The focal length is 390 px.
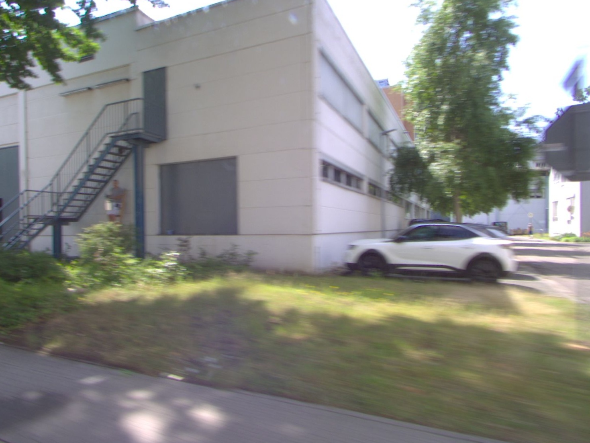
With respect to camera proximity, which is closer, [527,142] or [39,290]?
[39,290]

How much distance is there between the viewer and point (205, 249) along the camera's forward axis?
1214 cm

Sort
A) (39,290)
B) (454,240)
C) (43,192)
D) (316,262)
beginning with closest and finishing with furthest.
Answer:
(39,290) → (454,240) → (316,262) → (43,192)

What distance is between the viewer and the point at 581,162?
5.01m

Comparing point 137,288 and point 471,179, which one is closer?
point 137,288

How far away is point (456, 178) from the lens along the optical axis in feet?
50.3

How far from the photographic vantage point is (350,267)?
10493 millimetres

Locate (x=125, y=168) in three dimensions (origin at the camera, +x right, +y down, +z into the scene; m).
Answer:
(-5.99, -1.79, 13.63)

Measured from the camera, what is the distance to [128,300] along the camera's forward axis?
22.1 ft

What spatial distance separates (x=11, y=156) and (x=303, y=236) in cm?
1369

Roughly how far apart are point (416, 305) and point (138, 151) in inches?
377

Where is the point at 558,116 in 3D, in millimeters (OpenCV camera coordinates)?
(3236, -1242, 5132)

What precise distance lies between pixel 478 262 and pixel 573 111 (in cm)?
517

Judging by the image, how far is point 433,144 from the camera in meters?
17.7

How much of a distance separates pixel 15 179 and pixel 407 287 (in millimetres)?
16417

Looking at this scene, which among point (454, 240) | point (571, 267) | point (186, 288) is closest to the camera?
point (186, 288)

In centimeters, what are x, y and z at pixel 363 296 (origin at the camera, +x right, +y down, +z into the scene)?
(126, 134, 737)

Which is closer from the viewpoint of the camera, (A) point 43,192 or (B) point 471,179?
(A) point 43,192

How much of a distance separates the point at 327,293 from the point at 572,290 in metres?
6.91

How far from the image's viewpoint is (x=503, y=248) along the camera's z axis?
930 cm

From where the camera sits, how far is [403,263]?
10.0 meters

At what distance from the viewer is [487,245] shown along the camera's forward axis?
9.44 meters

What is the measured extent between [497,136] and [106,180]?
1484cm
